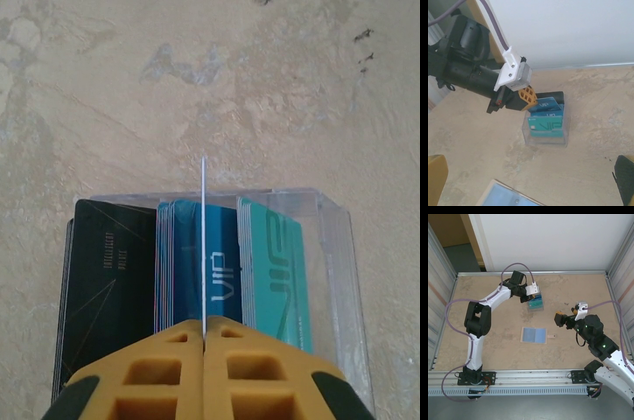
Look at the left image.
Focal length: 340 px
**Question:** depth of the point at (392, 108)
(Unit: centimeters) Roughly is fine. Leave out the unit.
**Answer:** 19

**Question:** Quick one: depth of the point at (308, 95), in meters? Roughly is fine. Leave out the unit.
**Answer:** 0.21

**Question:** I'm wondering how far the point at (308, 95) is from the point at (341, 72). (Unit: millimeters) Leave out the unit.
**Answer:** 23

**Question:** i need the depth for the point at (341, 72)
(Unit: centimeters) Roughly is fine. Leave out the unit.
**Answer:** 21

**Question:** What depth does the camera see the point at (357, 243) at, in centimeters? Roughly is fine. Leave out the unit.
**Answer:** 18

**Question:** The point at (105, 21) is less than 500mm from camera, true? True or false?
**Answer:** true

